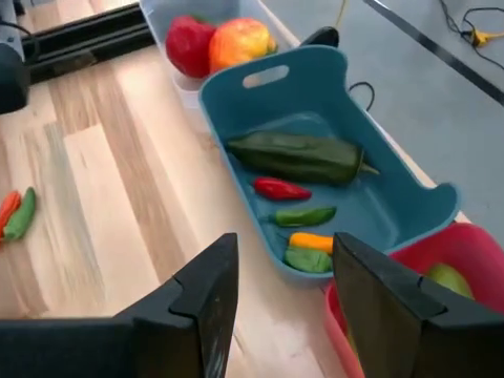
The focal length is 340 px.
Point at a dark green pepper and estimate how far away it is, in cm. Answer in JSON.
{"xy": [296, 156], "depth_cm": 31.5}
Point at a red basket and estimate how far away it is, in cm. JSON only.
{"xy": [480, 275], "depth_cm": 24.5}
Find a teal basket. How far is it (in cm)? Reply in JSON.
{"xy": [333, 200], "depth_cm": 32.3}
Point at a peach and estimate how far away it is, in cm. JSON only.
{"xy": [240, 43], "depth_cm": 33.2}
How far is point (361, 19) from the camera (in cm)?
184.6
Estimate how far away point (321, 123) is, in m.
0.366
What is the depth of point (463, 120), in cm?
144.2
